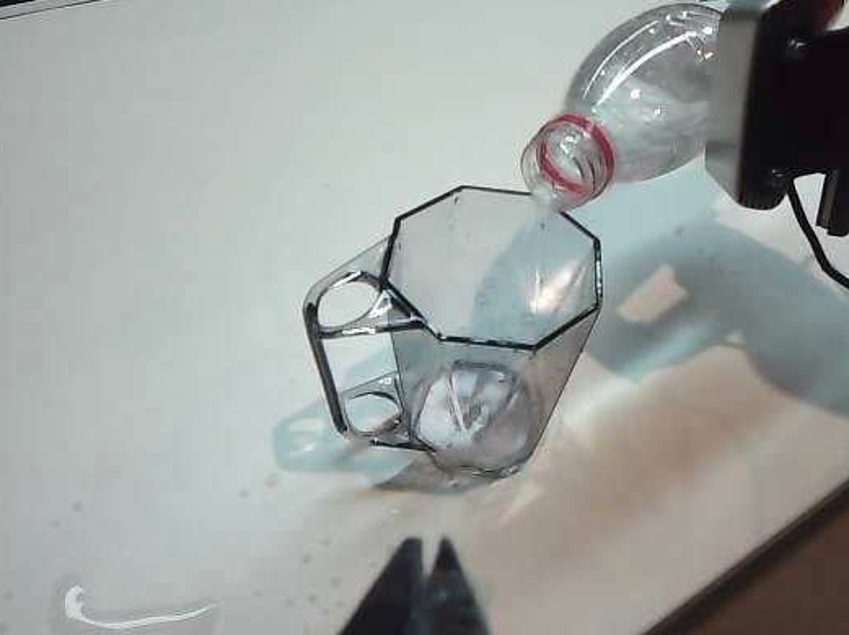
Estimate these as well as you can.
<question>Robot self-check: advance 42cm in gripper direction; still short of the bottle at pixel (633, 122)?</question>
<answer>Nope</answer>
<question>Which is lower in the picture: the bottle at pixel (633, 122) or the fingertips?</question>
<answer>The fingertips</answer>
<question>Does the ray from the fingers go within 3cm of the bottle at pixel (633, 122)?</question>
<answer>Nope</answer>
